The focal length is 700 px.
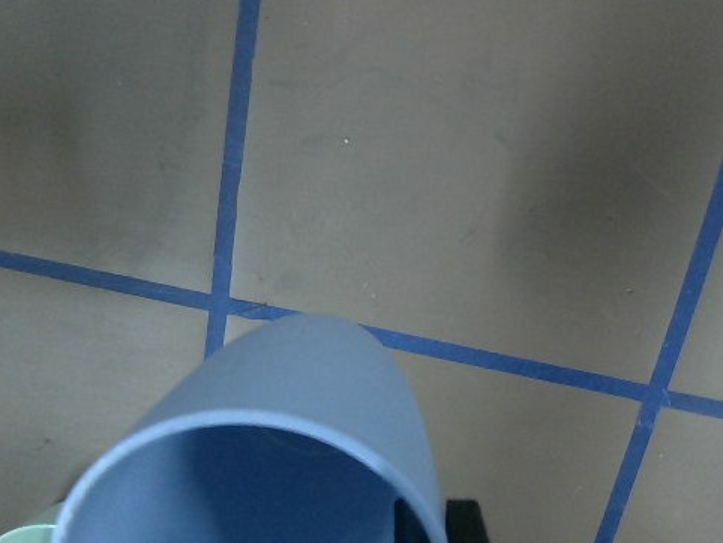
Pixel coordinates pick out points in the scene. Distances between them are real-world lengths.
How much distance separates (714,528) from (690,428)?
0.065 meters

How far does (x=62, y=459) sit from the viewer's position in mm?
420

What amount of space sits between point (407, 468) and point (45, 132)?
307mm

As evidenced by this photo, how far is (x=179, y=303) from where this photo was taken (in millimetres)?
382

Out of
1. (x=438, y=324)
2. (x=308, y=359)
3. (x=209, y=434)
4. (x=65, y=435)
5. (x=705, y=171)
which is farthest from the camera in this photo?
(x=65, y=435)

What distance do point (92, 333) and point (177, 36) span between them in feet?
0.552

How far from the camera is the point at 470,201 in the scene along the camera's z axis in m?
0.345

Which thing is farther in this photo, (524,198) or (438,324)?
(438,324)

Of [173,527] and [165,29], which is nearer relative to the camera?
[173,527]

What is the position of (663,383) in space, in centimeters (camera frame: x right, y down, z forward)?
(15.8, 5.8, 35.8)

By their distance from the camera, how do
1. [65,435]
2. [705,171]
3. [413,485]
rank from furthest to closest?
[65,435]
[705,171]
[413,485]

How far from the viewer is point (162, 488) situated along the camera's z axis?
7.03 inches

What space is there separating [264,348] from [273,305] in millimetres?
205

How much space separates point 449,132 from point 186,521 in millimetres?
222

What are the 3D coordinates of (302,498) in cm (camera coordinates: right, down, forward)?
(-1.8, 6.9, 21.1)

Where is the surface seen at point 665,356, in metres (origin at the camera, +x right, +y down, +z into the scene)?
(0.157, 0.044, 0.354)

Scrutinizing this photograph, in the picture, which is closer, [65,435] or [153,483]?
[153,483]

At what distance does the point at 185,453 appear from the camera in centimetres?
19.3

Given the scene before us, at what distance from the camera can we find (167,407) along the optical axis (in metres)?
0.137

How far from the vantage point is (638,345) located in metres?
0.354

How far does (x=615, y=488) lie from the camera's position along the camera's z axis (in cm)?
37.8

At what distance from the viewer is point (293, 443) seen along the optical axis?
0.232 metres

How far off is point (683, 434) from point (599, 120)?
6.80 inches
